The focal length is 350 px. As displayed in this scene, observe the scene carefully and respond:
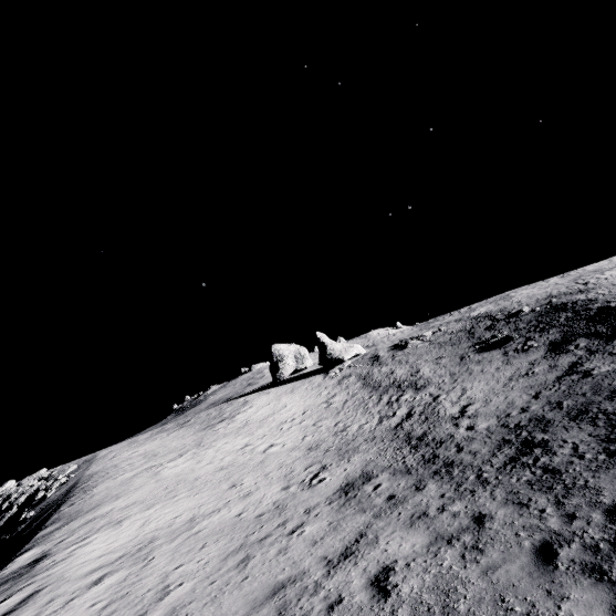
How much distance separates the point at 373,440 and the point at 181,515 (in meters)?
11.8

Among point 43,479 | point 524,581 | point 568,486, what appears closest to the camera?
point 524,581

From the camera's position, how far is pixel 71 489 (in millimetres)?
31437

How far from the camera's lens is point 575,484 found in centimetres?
839

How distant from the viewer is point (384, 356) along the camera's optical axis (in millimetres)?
46977

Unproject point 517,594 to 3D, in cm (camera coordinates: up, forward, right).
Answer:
(-458, 543, 332)

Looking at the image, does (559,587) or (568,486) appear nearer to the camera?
(559,587)

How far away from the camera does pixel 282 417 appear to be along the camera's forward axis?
3638 cm

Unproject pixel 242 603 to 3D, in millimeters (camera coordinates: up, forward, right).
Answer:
(-7016, 7967, -1542)

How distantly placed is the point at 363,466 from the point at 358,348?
3543cm

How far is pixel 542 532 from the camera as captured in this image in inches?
272

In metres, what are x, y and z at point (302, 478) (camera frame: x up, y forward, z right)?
(-9.42, 18.87, -0.31)

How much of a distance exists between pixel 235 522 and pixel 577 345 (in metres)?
24.0

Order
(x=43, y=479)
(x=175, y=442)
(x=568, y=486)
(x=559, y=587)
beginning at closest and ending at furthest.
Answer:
(x=559, y=587), (x=568, y=486), (x=175, y=442), (x=43, y=479)

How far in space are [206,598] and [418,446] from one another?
12395 mm

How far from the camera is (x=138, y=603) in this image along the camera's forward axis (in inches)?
379

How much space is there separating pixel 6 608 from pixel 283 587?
37.6 feet

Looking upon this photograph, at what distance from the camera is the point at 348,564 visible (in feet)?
27.2

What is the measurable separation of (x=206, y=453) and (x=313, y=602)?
25658 mm

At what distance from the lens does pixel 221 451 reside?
97.9ft

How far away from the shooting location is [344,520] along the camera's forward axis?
11412mm

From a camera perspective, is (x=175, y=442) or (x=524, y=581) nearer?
(x=524, y=581)

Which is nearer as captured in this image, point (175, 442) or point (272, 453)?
point (272, 453)
